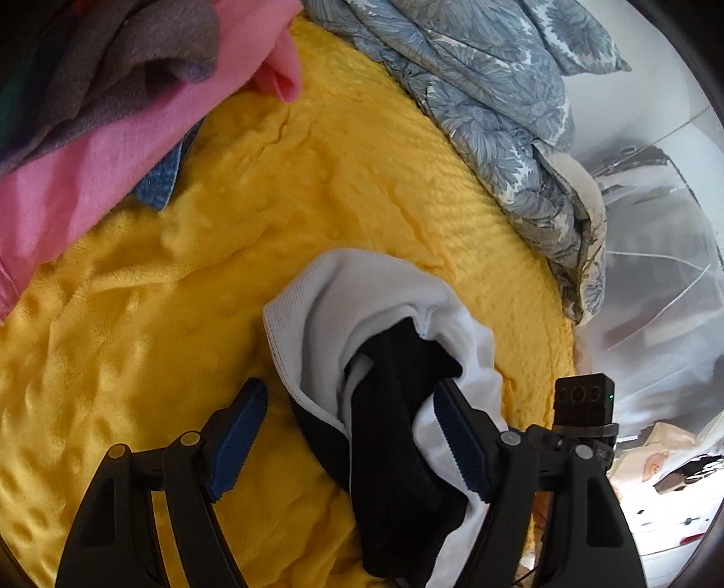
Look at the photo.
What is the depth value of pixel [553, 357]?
That's 46.2 centimetres.

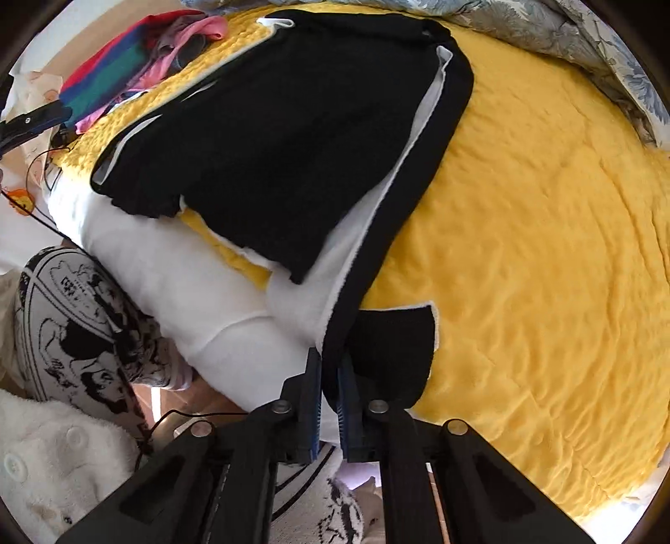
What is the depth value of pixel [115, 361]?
That's 23.0 centimetres.

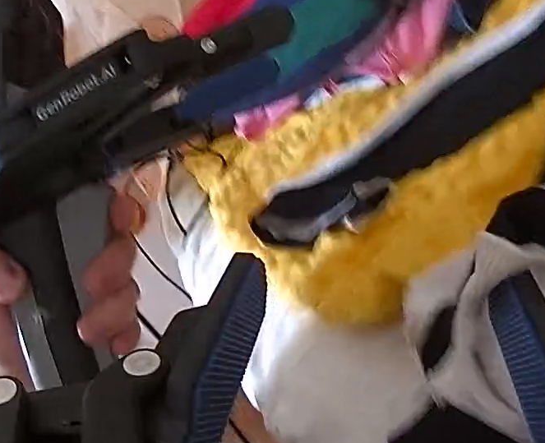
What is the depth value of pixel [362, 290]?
That's 29.2 centimetres.

